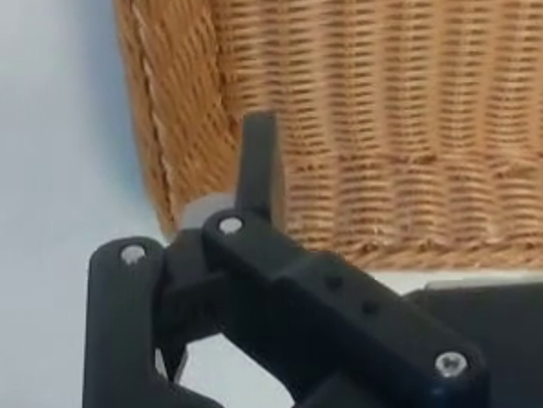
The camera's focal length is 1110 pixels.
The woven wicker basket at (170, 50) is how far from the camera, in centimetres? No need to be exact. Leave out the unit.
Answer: 46
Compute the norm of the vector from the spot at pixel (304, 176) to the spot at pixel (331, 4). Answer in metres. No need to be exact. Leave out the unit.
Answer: 0.09
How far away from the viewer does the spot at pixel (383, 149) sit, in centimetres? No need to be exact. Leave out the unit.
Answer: 54
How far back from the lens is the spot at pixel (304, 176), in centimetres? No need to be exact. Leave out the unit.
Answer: 54
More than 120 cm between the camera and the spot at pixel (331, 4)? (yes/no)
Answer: no
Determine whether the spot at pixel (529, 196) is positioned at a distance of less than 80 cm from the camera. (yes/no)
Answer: yes
